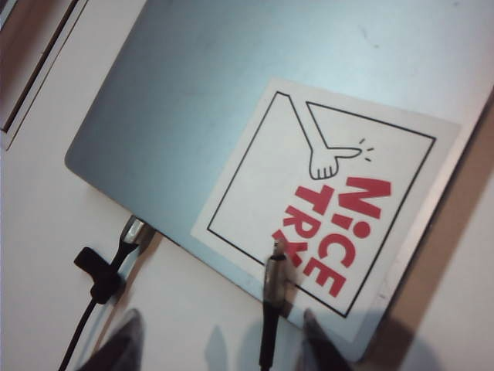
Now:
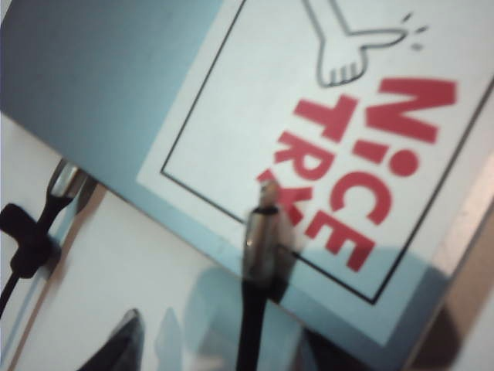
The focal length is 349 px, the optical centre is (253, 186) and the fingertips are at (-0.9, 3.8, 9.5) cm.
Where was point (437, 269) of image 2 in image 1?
[382, 295]
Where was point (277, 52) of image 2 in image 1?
[284, 155]
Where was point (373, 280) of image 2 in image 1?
[345, 303]
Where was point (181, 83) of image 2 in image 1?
[221, 171]
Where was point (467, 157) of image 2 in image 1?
[397, 228]
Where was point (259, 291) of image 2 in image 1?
[274, 310]
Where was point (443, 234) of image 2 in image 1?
[385, 274]
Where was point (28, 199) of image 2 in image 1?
[99, 243]
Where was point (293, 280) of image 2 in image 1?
[296, 303]
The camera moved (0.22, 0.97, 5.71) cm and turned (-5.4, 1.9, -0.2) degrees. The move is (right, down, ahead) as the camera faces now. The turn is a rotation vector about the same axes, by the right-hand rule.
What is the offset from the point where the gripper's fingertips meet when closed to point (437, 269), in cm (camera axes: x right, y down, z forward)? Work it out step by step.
Same point in image 1: (382, 295)
Lens distortion: small
Corrected for the turn = (382, 295) rotated by (5.4, -1.9, 0.2) degrees = (366, 259)
Disparity in x = 366 - 437 = -71 px
Pixels from centre = 366 - 253 = 113 px
Depth = (focal length · move right - pixels from centre · move ahead) / disparity = (349 · 0.22 - 113 · 5.71) / (-71) = (76.78 - 645.23) / (-71) = -568.45 / (-71) = 8.0 cm
Right of the camera = (x - centre x) · depth / focal length = (437 - 253) · 8.0 / 349 = 4.2 cm
Down from the camera = (y - centre y) · depth / focal length = (269 - 186) · 8.0 / 349 = 1.9 cm
Offset = (right, down, depth) - fingertips = (4.2, 1.9, 8.0) - (-0.9, 3.8, 9.5) = (5.1, -1.9, -1.5) cm
Between the fingers? no
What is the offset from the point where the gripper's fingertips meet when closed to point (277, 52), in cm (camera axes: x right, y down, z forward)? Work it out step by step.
Same point in image 1: (284, 155)
Lens distortion: small
Corrected for the turn = (284, 155) rotated by (5.4, -1.9, 0.2) degrees = (273, 122)
Disparity in y = 122 - 52 = 70 px
Pixels from centre = 122 - 186 = -64 px
Depth = (focal length · move down - pixels from centre · move ahead) / disparity = (349 · 0.97 - (-64) · 5.71) / 70 = (338.53 - (-365.44)) / 70 = 703.97 / 70 = 10.1 cm
Right of the camera = (x - centre x) · depth / focal length = (277 - 253) · 10.1 / 349 = 0.7 cm
Down from the camera = (y - centre y) · depth / focal length = (52 - 186) · 10.1 / 349 = -3.9 cm
Offset = (right, down, depth) - fingertips = (0.7, -3.9, 10.1) - (-0.9, 3.8, 9.5) = (1.6, -7.7, 0.6) cm
Between the fingers? no
